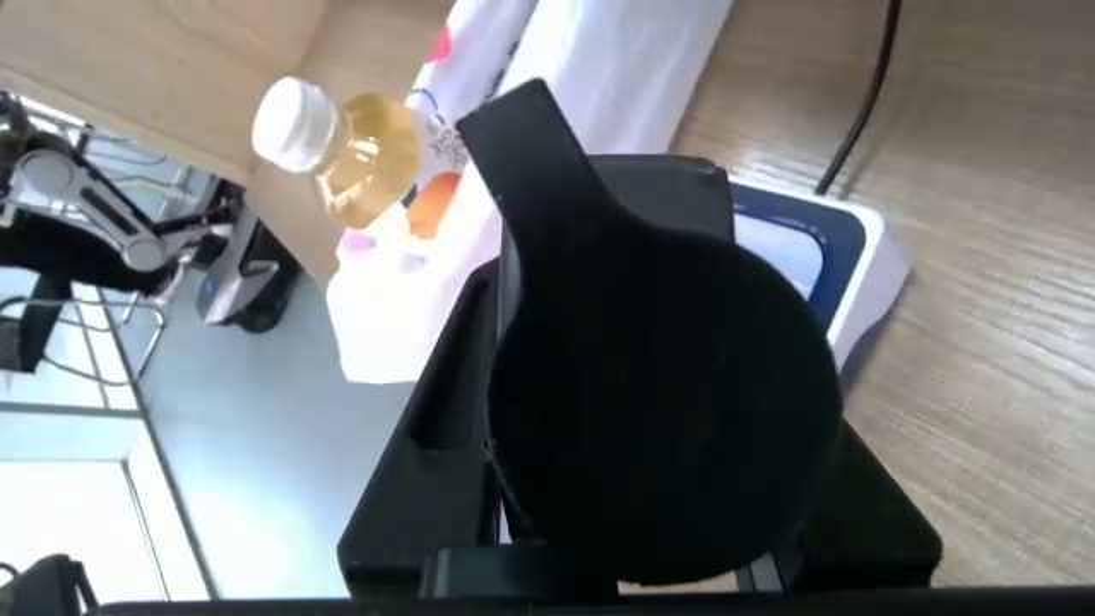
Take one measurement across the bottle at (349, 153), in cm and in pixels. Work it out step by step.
Real span ≈ 9.5 cm
Edge pixels: (257, 111), (449, 199)
Span in pixels = sqrt((449 - 257)^2 + (199 - 111)^2) = 211 px
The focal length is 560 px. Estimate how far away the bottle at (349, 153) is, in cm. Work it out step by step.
Depth = focal length * real span / span in pixels = 560 * 9.5 / 211 = 25.2 cm
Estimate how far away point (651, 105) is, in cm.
29.0
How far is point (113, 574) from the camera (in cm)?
203.3
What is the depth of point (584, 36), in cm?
26.3
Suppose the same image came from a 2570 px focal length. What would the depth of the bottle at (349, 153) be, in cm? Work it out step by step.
Depth = focal length * real span / span in pixels = 2570 * 9.5 / 211 = 115.7 cm
